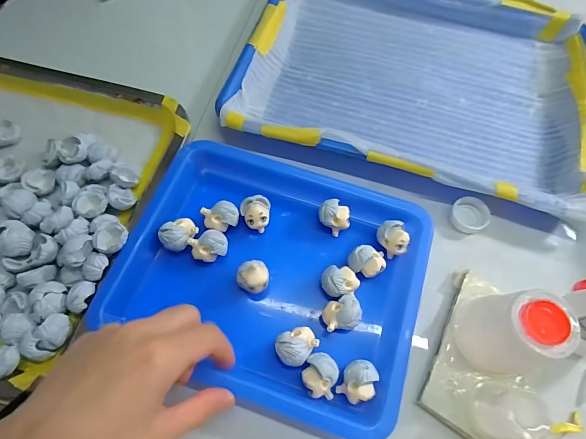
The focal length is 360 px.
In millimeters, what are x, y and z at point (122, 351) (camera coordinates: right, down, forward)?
(-84, 66, 178)

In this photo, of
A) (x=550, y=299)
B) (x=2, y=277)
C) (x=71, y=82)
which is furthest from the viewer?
(x=71, y=82)

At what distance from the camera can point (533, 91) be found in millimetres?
371

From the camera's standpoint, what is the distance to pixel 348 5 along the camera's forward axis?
40.7 centimetres

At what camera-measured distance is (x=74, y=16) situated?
41.9 cm

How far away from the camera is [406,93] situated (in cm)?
36.0

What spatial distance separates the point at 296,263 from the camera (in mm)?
293

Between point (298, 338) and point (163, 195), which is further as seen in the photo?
point (163, 195)

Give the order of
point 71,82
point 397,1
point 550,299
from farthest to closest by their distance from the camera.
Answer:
point 397,1, point 71,82, point 550,299

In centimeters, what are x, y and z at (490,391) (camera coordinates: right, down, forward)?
(13.7, 12.0, 25.0)

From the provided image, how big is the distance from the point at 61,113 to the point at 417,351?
0.377 meters

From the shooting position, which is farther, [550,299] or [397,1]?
[397,1]

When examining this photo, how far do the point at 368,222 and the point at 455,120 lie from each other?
0.151 metres

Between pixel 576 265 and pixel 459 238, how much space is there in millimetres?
96

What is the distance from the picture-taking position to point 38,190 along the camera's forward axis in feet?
0.986

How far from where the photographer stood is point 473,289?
0.913 feet

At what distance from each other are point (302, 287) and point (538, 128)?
280 mm

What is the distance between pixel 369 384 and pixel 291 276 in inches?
3.82

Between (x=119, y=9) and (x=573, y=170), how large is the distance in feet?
1.688

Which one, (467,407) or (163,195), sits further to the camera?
(163,195)

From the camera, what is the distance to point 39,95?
341 mm

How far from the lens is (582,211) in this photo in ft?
0.945

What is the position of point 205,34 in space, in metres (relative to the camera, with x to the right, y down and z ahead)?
(-0.126, -0.266, 0.516)
